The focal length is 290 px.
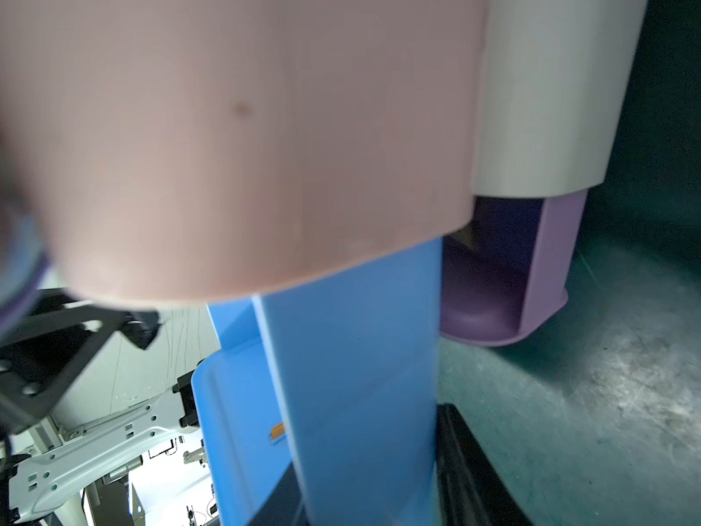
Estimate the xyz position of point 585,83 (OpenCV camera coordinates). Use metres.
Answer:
(0.059, -0.042, 0.068)

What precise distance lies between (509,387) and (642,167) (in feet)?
0.39

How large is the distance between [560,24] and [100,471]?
24.30 inches

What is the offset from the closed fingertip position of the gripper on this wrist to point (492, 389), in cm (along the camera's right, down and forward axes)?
(7.6, 2.1, 7.5)

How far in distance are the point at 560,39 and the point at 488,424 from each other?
18.6cm

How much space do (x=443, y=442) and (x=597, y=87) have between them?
0.10 meters

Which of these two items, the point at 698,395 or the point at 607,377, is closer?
the point at 698,395

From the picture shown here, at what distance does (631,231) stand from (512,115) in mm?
80

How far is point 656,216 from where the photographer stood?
96 millimetres

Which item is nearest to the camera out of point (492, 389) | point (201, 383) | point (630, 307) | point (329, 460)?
point (329, 460)

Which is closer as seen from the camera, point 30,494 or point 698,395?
point 698,395

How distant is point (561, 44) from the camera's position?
0.06 meters

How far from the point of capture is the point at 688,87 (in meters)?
0.09

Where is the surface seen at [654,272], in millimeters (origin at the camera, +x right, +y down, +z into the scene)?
(113, 3, 99)

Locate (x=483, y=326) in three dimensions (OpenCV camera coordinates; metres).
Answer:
(0.050, 0.022, 0.105)

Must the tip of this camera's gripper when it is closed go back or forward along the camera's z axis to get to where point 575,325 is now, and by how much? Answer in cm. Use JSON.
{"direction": "forward", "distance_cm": 3.0}

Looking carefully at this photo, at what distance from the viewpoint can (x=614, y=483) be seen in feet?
0.41

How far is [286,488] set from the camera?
0.07 metres

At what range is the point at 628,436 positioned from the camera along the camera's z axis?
115mm

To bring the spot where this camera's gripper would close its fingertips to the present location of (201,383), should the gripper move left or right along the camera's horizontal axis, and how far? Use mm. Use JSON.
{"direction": "left", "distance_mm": 123}

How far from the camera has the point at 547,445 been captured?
0.15 meters

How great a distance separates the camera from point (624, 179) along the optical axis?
0.335ft

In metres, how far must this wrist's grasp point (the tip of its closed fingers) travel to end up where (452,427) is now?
0.03

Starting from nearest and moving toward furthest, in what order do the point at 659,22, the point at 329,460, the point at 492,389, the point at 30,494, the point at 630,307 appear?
the point at 329,460 < the point at 659,22 < the point at 630,307 < the point at 492,389 < the point at 30,494

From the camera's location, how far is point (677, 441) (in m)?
0.10

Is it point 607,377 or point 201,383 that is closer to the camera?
point 607,377

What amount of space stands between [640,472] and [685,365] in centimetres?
5.1
